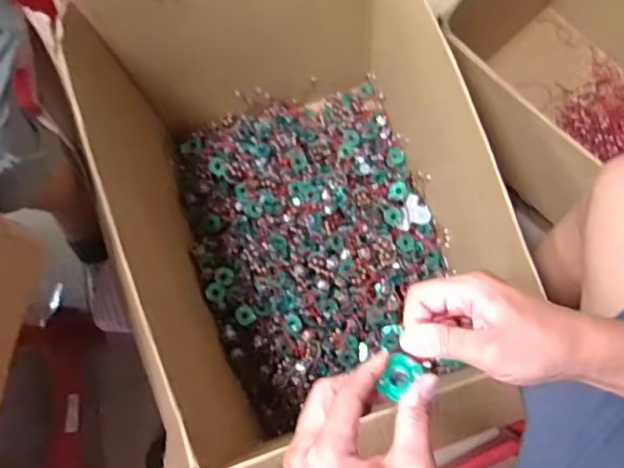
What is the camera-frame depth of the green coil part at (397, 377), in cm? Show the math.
Edges: (412, 357), (380, 395)
Physical size across the line of sight ≈ 3.4 cm
Size in the image = √((412 − 380)² + (395 − 357)²) = 50 px
Focal length ≈ 570 px
Distance = focal length × physical size / size in the image = 570 × 3.4 / 50 = 38.8 cm
